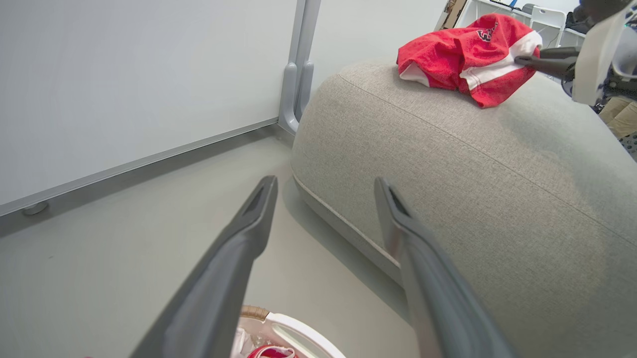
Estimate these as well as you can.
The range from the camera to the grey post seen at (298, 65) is 667 millimeters.
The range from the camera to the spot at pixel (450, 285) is 64 millimeters.
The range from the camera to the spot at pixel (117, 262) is 396 millimeters.
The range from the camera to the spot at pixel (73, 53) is 314 millimeters.
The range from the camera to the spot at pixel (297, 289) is 438 millimeters.
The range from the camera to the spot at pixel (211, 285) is 62 millimeters.
